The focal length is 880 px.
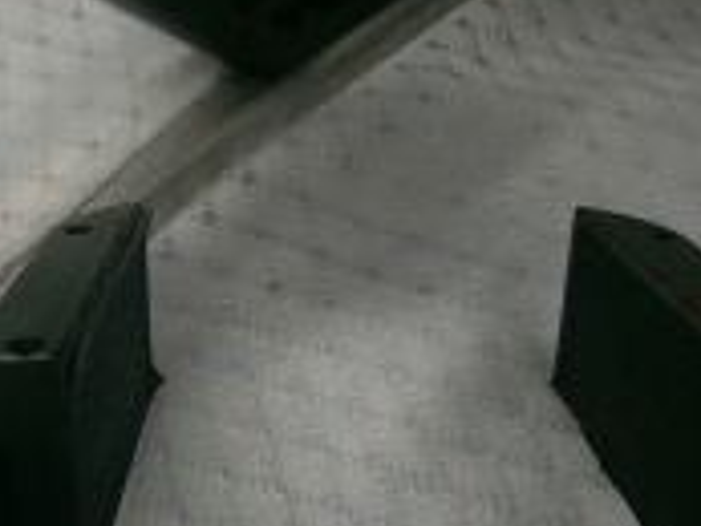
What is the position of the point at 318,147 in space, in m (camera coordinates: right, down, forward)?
(-0.005, -0.017, 0.126)

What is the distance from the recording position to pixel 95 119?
11.2 centimetres

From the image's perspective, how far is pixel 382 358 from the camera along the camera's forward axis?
11.2cm

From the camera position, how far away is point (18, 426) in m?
0.064

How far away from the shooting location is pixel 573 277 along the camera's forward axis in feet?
0.311

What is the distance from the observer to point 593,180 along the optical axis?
0.383ft

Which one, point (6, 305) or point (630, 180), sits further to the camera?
point (630, 180)

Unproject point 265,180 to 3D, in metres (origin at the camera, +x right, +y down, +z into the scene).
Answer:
(-0.012, -0.012, 0.122)

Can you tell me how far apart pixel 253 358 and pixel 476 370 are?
0.027m

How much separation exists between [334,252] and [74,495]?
60 millimetres

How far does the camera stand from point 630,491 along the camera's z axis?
0.282 feet

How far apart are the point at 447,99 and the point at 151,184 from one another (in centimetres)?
4.5

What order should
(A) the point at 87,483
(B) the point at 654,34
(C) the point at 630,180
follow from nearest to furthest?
(A) the point at 87,483, (C) the point at 630,180, (B) the point at 654,34

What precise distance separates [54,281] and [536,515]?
59mm

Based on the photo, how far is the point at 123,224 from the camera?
0.085 metres

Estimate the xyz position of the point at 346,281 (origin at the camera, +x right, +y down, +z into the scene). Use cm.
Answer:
(-0.1, 0.2, 11.8)

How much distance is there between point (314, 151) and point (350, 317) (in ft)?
0.085

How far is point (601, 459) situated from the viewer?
0.297ft

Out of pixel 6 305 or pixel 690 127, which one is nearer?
pixel 6 305

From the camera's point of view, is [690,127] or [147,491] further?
[690,127]

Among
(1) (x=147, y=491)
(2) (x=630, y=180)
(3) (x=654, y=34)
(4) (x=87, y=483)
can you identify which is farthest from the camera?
(3) (x=654, y=34)

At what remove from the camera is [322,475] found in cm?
10.3

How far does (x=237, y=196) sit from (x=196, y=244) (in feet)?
0.041
